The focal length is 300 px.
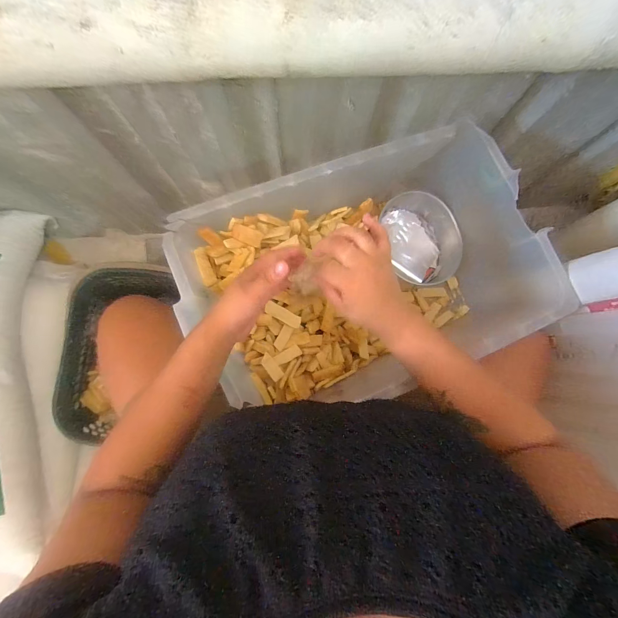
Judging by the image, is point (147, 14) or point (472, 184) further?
point (472, 184)

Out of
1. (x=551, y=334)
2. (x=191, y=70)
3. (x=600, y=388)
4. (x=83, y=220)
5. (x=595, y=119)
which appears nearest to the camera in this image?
(x=191, y=70)

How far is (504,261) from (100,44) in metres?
0.564

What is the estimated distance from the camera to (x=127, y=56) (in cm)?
26.0

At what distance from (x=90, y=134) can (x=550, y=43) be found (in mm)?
575

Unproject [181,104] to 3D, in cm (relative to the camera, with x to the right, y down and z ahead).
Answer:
(-16.7, -26.7, 40.1)

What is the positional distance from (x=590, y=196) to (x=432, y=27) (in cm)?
66.8

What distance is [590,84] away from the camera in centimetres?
41.4

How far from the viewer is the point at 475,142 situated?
17.73 inches

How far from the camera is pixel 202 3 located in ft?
0.793

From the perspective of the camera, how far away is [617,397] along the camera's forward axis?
0.384m

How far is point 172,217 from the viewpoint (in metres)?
0.407

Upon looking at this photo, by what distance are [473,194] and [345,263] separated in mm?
317

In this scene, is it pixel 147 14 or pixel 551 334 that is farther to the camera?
pixel 551 334

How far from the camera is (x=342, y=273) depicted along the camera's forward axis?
0.312m

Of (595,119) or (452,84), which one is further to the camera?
(595,119)

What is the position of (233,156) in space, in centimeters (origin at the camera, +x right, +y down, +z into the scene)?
(-12.8, -25.7, 51.5)

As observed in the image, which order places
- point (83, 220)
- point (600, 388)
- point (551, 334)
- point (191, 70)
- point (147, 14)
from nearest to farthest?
point (147, 14) < point (191, 70) < point (600, 388) < point (551, 334) < point (83, 220)

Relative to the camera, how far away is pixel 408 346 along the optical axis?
0.315 meters

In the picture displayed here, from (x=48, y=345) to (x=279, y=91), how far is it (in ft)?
2.333

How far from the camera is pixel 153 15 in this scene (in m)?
0.244

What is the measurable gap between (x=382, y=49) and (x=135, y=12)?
0.671 feet

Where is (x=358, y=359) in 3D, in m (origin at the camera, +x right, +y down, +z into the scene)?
(0.086, 0.089, 0.523)
